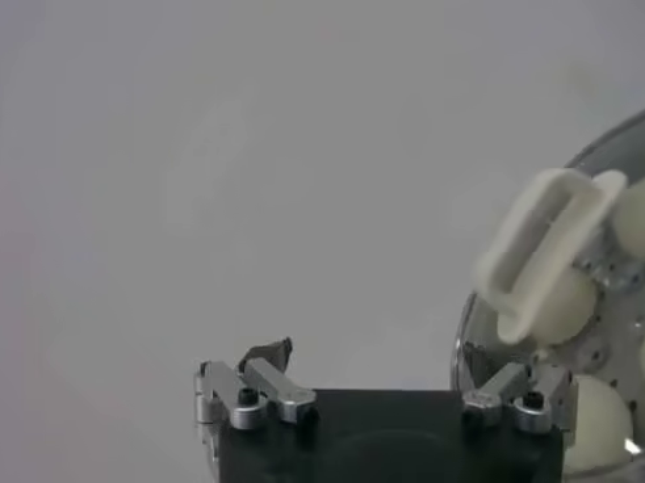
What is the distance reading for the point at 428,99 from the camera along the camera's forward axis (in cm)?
63.5

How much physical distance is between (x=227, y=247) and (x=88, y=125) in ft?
0.847

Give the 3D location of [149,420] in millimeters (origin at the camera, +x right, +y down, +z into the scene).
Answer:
(-249, 260, 644)

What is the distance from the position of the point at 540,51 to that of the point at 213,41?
1.603 feet

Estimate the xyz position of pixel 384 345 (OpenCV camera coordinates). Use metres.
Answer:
(0.094, 0.158, 0.648)

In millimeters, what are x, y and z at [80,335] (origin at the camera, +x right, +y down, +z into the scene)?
(-339, 133, 637)

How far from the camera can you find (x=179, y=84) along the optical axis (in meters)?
0.632

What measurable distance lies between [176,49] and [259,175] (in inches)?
8.25

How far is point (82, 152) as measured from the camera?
0.642m

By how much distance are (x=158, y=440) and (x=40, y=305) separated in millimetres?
253

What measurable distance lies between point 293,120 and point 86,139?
294mm

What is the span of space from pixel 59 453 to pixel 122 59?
1.847ft

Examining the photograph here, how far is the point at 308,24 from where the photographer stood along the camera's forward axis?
25.14 inches

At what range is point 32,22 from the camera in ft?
2.044

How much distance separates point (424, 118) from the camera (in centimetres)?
63.6

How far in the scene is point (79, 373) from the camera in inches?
25.20

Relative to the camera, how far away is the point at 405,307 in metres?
0.647

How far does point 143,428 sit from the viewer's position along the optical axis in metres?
0.644
